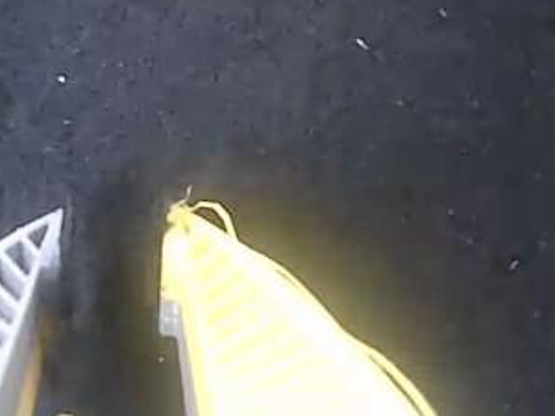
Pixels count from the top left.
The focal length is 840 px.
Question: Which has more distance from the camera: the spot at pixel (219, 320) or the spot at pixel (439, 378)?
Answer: spot at pixel (439, 378)

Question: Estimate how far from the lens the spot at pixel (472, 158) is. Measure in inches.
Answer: 5.6

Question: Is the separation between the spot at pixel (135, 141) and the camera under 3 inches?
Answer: no

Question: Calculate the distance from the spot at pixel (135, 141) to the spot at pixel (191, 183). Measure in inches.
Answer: 0.4

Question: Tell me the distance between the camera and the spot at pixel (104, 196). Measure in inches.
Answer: 5.3

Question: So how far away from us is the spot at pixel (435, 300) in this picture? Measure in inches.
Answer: 5.6

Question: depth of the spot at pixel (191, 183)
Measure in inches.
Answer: 5.4

